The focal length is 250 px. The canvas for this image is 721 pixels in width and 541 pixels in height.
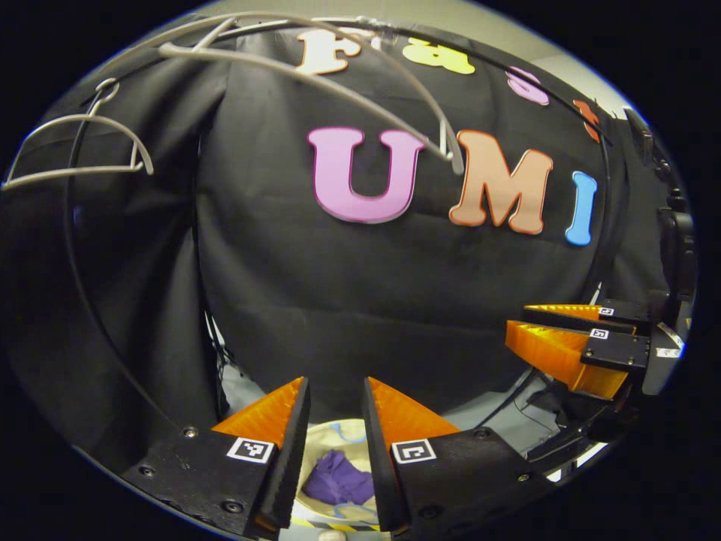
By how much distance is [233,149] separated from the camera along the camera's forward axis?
522 mm

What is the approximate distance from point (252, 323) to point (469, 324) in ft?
2.074

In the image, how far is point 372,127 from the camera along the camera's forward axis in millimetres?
498

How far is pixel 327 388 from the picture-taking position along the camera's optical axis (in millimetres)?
729

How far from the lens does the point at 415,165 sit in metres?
0.516

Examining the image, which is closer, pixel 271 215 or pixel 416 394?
pixel 271 215

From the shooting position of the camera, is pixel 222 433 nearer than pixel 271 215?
Yes

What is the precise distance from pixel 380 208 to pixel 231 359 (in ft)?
2.670

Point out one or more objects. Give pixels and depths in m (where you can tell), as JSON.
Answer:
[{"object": "larger hanger", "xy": [310, 80]}, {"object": "black booth wall", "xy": [401, 301], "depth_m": 0.611}, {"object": "smaller hanger", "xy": [77, 146]}, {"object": "pale round laundry hamper", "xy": [340, 434]}]

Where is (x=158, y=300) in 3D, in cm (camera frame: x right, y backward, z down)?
(-50.4, -44.3, 8.4)

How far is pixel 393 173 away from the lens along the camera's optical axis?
53.0cm

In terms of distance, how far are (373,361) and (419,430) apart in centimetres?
64.2

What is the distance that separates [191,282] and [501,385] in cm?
112.8

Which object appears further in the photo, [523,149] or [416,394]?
[416,394]

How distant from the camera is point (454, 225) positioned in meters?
0.548

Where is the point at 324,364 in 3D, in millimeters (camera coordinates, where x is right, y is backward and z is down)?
(-106, -685, 329)

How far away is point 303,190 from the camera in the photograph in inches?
21.70

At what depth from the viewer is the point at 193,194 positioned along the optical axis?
542 mm
